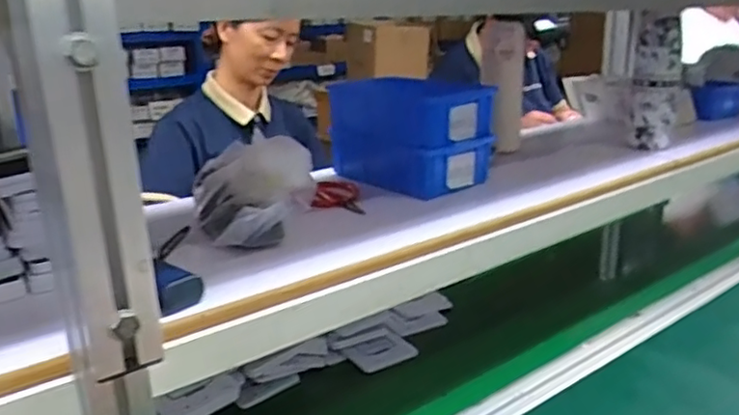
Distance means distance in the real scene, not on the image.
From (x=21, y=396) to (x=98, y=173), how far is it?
18.4cm

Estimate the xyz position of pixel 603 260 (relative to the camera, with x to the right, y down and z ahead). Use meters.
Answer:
(0.535, 0.120, 1.433)

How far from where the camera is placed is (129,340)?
0.362 meters

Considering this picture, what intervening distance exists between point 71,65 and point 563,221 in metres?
0.546

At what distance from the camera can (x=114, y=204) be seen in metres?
0.341

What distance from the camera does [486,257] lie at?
0.694 meters

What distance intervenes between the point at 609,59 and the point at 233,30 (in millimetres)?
786

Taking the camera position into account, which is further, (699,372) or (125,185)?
(699,372)

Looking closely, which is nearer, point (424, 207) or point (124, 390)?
point (124, 390)

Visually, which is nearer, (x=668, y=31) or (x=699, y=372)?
(x=699, y=372)

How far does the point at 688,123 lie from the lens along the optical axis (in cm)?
111.5

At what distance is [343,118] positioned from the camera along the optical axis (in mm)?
812

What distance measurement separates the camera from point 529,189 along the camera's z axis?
78.9 cm

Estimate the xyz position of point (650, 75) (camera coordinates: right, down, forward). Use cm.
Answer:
(41.1, -19.3, 91.7)

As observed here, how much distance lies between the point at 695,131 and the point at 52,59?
3.612 ft

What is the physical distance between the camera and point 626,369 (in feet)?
2.551

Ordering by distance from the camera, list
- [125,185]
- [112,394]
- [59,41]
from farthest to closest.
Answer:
[112,394], [125,185], [59,41]

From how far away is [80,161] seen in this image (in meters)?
0.327

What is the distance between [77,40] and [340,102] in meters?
0.516

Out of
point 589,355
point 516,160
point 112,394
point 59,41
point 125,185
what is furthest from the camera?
point 516,160

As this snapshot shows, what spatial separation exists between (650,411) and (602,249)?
754 mm

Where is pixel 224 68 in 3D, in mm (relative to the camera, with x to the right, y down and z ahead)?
(-301, -289, 1301)

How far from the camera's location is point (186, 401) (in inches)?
26.10
